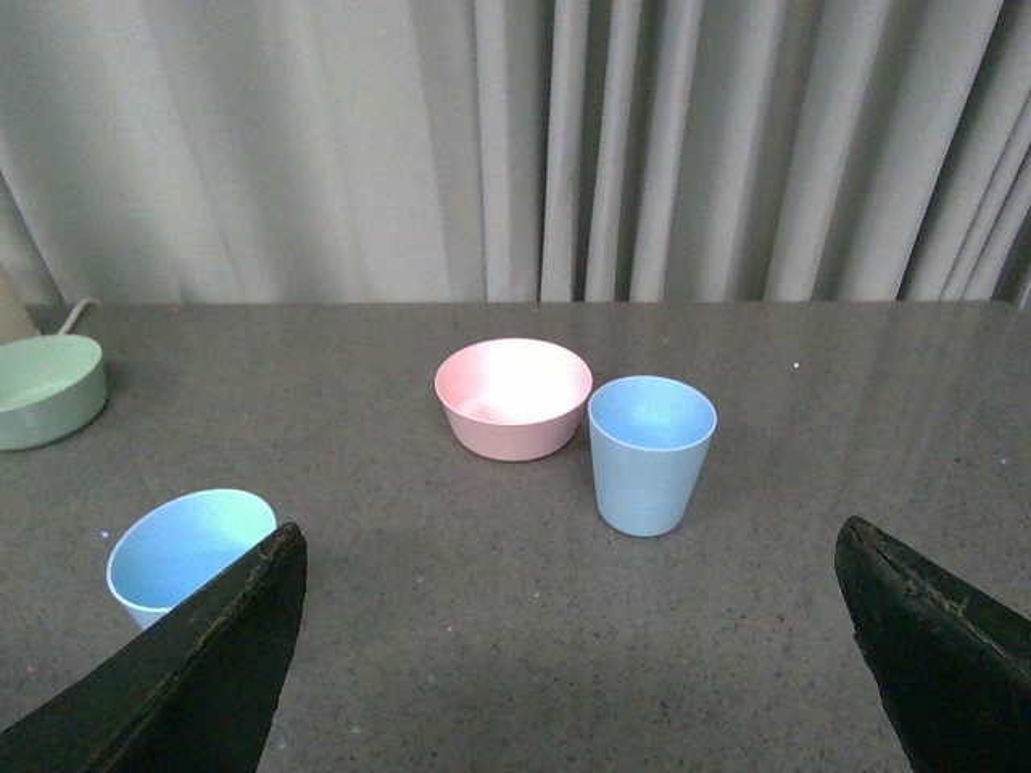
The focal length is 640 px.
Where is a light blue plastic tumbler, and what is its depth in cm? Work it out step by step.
Pixel: (653, 422)
Edge pixels: (652, 376), (652, 535)
Size in the image = 535 - 376 = 159 px
Actual size ≈ 10.3 cm
Distance from the camera = focal length * actual size / size in the image = 640 * 10.3 / 159 = 41.5 cm
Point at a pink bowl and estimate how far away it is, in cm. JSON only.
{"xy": [513, 393], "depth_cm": 54.2}
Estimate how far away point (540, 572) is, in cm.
39.1
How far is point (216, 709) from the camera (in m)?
0.074
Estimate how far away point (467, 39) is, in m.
0.566
